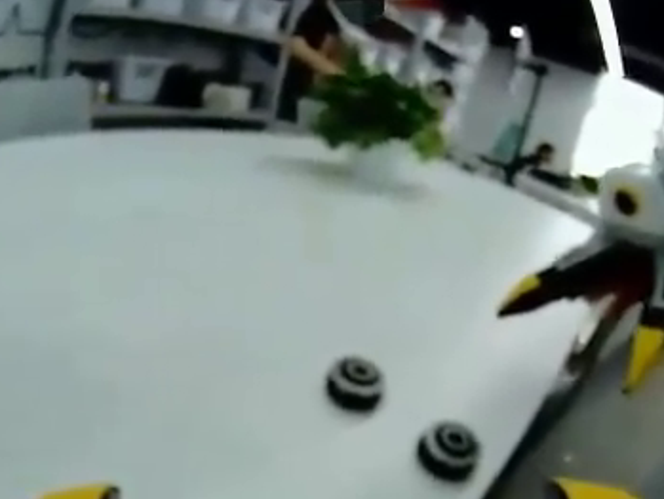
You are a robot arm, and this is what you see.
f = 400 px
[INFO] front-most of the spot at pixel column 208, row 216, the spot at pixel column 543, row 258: the spot at pixel column 208, row 216
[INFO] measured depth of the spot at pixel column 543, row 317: 51.3 centimeters
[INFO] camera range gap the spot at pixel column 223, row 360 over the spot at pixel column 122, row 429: 8.4 centimeters
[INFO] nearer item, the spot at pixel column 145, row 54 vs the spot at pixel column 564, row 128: the spot at pixel column 145, row 54
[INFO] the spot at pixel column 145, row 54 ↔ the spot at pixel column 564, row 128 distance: 458.2 centimeters
